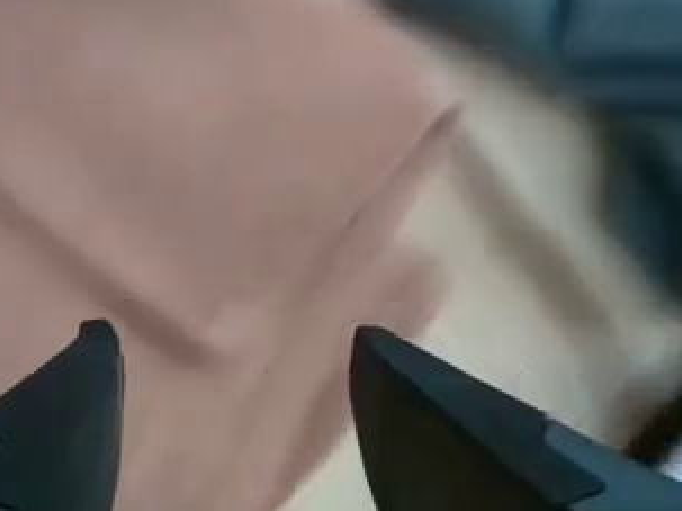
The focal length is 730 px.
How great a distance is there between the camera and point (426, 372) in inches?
3.58

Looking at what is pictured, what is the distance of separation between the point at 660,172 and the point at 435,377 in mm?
208

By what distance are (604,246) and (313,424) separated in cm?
12.7

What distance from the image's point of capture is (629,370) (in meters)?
0.29

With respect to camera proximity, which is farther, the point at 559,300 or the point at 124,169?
the point at 559,300

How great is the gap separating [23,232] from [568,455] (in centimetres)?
17.9

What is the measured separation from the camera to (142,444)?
0.22 m

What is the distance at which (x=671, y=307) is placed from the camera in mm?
295

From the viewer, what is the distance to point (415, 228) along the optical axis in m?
0.26

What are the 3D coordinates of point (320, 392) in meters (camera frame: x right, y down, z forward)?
(-0.007, 0.044, 0.240)

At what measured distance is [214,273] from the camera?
0.754 ft

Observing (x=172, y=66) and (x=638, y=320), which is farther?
(x=638, y=320)

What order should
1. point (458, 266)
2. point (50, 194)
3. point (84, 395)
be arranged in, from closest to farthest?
1. point (84, 395)
2. point (50, 194)
3. point (458, 266)

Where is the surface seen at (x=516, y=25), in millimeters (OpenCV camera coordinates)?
(55, -74, 249)

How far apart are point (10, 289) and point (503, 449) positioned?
17.4 centimetres

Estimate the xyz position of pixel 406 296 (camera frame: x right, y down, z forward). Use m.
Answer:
(0.021, 0.013, 0.255)

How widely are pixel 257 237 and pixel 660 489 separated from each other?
178mm

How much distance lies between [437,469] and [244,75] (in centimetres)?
18.2

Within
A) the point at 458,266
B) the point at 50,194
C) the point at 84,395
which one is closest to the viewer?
the point at 84,395

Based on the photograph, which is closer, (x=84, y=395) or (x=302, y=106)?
(x=84, y=395)

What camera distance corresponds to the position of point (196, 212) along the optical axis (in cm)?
22.9

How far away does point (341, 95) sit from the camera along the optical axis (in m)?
0.25

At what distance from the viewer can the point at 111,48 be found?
0.22 m
